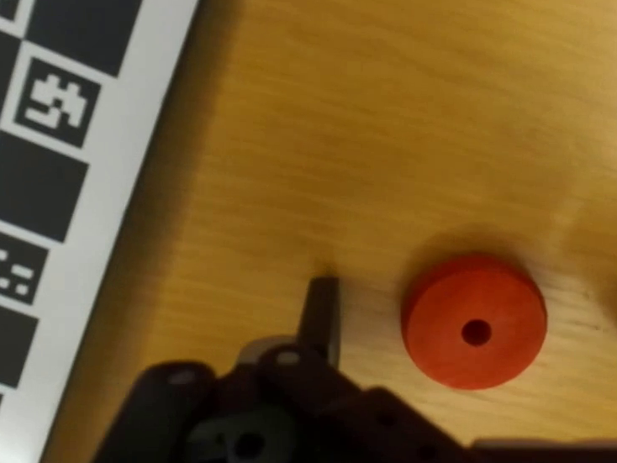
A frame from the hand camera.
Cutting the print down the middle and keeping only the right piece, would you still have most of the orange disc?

Yes

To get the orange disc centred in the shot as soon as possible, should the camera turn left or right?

Right

